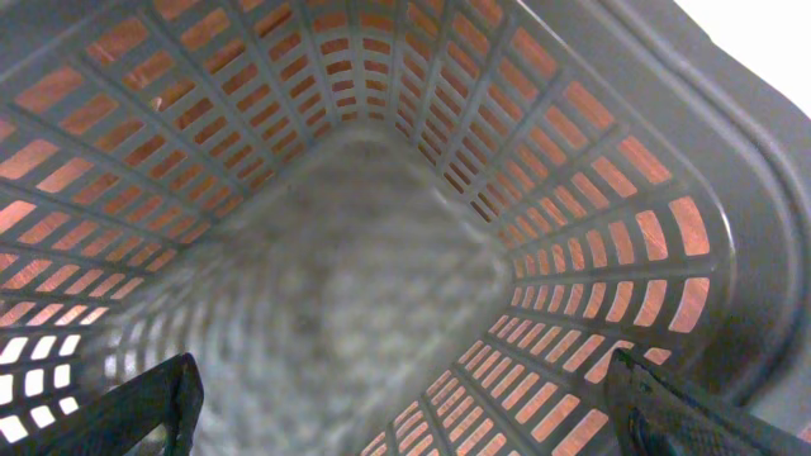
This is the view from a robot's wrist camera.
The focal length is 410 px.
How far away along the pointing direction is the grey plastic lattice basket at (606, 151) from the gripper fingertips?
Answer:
Roughly 0.12 meters ahead of the tips.
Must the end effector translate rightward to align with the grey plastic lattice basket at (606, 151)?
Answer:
yes
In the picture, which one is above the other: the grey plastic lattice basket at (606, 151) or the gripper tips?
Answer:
The grey plastic lattice basket at (606, 151) appears above the gripper tips in the picture.
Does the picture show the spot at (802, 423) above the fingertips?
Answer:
No.
